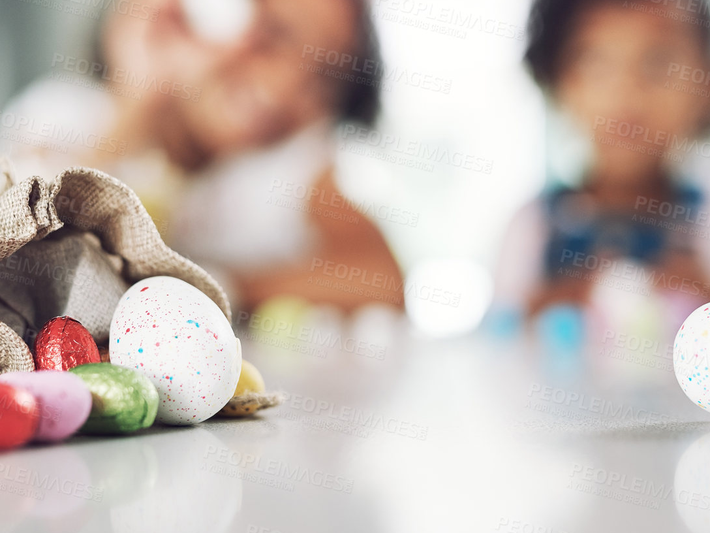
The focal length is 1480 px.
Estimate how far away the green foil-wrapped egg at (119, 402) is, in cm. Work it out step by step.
Opposite edges: (70, 369), (152, 423)
True size: about 2.7 cm
Size in the image = sqrt((152 - 70)^2 + (423 - 369)^2) = 98 px
Distance = focal length * true size / size in the image = 1480 * 2.7 / 98 = 40.8 cm
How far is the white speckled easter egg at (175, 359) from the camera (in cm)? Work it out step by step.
Opposite edges: (173, 277), (173, 424)
True size: about 4.2 cm
Size in the image = 424 - 277 = 147 px
Distance = focal length * true size / size in the image = 1480 * 4.2 / 147 = 42.3 cm
